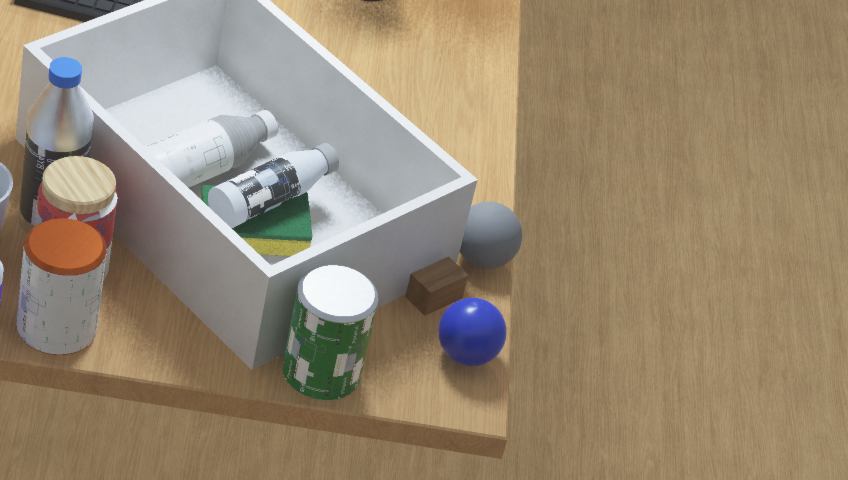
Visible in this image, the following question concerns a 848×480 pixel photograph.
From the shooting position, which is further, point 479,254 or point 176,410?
point 176,410

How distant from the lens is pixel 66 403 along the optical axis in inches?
137.85

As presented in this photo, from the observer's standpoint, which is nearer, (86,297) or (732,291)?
(86,297)

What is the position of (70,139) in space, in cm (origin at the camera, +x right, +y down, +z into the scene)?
(-32.9, -9.3, 231.0)

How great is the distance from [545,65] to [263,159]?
1.795 metres

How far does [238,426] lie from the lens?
3.527 m

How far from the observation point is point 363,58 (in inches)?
105.85

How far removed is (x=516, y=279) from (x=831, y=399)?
1.692 feet

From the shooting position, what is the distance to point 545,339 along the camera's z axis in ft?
12.370

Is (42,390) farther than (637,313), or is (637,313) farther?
(637,313)

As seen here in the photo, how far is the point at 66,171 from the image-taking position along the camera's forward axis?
7.532 feet

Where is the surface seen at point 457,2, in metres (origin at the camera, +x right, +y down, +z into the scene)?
(0.038, -0.267, 2.794)

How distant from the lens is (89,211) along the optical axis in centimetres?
227.7

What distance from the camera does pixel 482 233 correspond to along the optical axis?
242.8 centimetres

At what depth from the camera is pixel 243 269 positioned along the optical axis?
7.420ft

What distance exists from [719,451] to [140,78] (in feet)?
4.612

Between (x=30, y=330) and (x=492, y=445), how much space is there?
17.28 inches

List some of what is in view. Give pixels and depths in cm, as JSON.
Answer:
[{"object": "bottle", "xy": [271, 184], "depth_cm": 240.1}]
